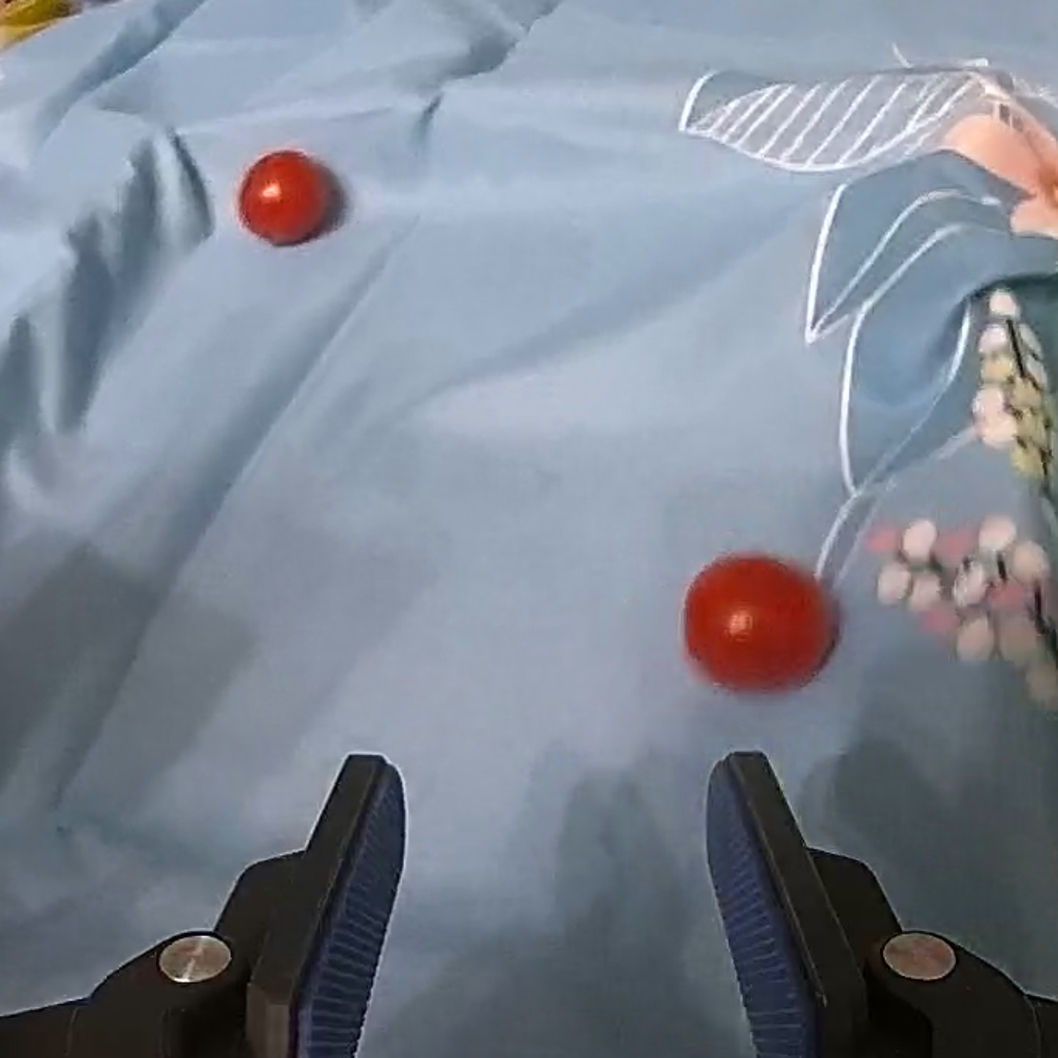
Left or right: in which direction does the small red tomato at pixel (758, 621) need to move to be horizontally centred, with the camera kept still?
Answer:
left
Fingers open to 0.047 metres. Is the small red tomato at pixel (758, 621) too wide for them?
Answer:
no
